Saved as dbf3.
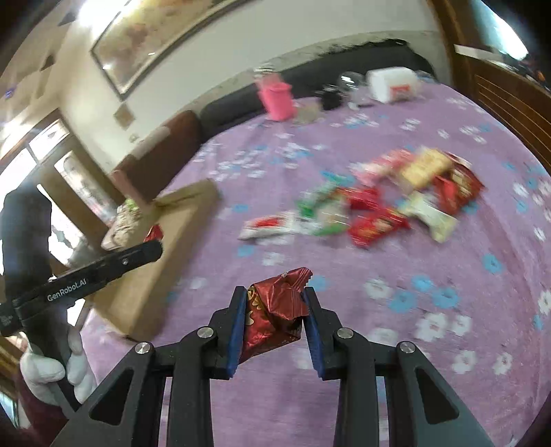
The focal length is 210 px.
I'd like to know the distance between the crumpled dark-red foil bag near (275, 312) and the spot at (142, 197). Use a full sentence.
Between the crumpled dark-red foil bag near (275, 312) and the spot at (142, 197), the distance is 150.3 cm.
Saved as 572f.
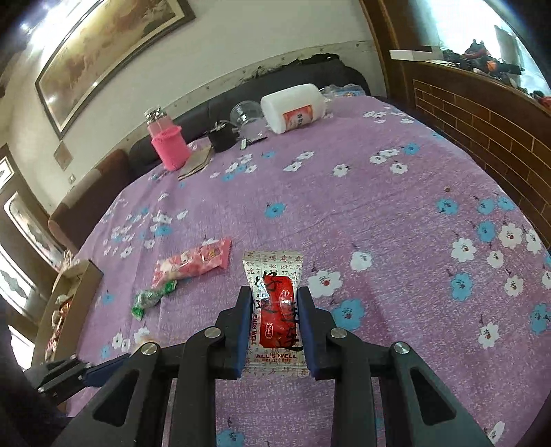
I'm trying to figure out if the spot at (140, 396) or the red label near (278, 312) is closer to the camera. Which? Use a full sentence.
From the camera's viewpoint, the closer of the spot at (140, 396) and the red label near (278, 312) is the spot at (140, 396).
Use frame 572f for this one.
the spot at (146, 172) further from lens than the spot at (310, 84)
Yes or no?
Yes.
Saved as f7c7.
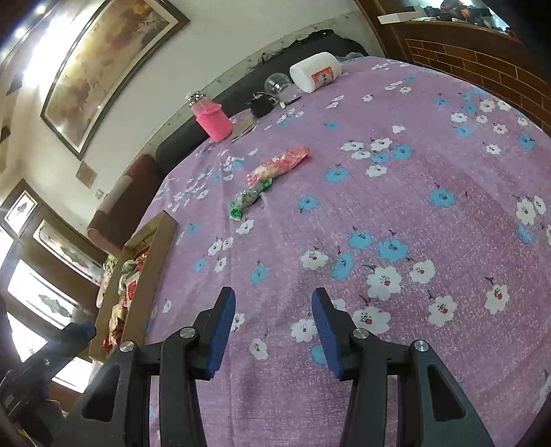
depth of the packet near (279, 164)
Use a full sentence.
The range from the camera to the packet near (279, 164) is 26.3 cm.
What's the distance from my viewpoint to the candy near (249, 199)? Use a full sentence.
Looking through the camera, the candy near (249, 199) is about 26.7 cm away.
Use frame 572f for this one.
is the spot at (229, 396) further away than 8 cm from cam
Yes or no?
Yes.
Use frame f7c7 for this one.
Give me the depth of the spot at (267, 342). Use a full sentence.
The z-distance from the camera to the spot at (267, 342) is 14.8 cm.
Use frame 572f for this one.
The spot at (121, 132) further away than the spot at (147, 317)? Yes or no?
Yes.
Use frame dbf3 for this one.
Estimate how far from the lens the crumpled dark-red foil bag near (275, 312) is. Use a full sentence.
The distance between the lens and the crumpled dark-red foil bag near (275, 312) is 9.8 cm.
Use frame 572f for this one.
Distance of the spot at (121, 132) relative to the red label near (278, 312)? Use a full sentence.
Measured in 3D, the distance from the red label near (278, 312) to the spot at (121, 132) is 210.5 cm.
